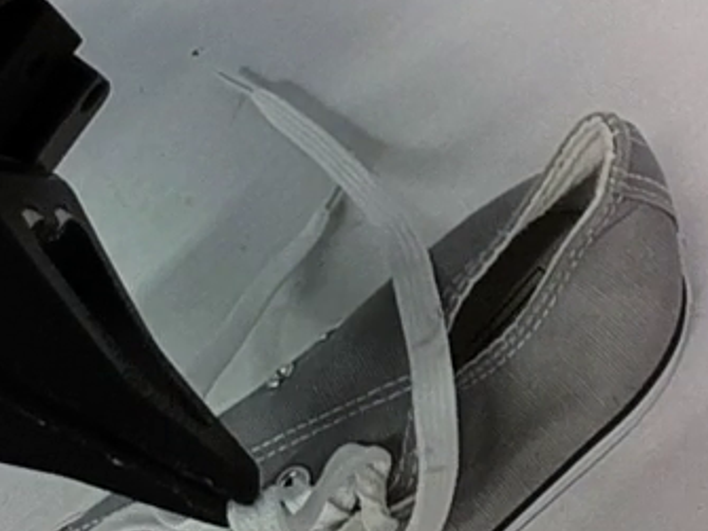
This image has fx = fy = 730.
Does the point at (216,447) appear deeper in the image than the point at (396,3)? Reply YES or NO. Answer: NO
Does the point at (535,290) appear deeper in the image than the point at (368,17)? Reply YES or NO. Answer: NO
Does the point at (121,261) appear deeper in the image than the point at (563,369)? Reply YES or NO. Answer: YES
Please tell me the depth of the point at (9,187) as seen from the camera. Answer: 0.108 m or so.
